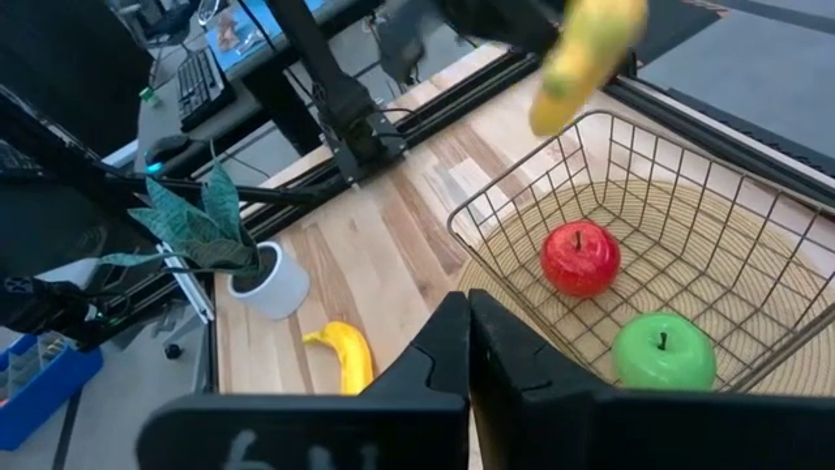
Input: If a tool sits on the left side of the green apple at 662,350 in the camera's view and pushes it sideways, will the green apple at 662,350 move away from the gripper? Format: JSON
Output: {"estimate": "yes"}
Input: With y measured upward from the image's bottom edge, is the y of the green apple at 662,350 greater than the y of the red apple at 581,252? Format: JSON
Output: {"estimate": "no"}
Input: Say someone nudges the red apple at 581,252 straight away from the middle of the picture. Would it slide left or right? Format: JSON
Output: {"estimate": "right"}
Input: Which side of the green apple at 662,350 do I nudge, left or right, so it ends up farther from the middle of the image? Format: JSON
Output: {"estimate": "left"}
